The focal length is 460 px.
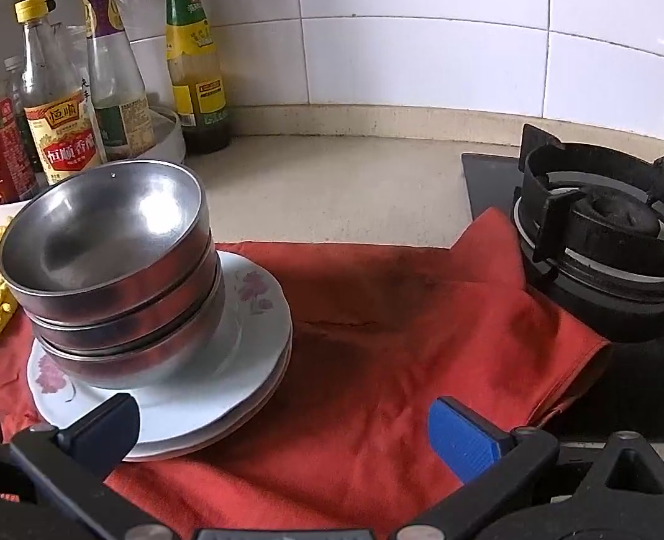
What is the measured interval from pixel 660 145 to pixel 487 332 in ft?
1.22

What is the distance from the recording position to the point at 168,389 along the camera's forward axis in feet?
0.68

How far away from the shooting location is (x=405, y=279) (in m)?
0.29

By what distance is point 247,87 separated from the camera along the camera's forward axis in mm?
499

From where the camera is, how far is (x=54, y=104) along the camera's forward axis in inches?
12.78

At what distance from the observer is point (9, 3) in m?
0.33

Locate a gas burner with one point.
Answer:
(609, 240)

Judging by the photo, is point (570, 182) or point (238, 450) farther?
point (570, 182)

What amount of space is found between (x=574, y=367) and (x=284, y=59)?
1.382ft

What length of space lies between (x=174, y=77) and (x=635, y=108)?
1.633ft

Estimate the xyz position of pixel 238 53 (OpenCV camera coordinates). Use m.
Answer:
(-0.100, -0.246, 0.476)

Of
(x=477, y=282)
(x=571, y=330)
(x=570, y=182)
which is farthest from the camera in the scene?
(x=570, y=182)

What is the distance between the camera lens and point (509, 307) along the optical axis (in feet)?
0.84

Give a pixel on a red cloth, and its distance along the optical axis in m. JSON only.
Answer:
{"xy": [392, 346], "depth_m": 0.241}

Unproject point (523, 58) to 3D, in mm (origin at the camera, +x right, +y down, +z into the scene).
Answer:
(203, -219, 416)

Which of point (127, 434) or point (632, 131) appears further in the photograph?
point (632, 131)

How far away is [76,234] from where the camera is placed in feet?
0.71

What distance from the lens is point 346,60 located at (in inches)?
18.15

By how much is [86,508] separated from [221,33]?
1.694 feet
